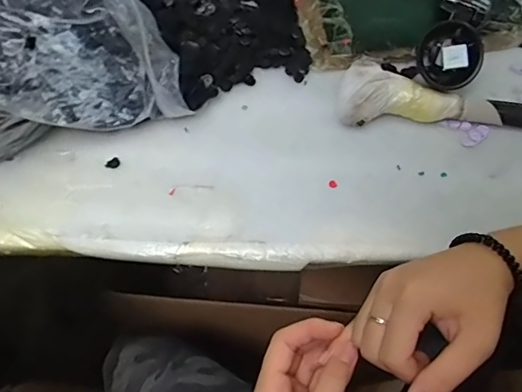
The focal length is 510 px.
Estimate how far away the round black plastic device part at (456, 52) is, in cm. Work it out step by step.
Edge pixels: (448, 20), (448, 91)
Physical size ≈ 6.2 cm
Size in pixels = 91 − 20 = 71 px
Depth = focal length × physical size / size in pixels = 510 × 6.2 / 71 = 44.5 cm
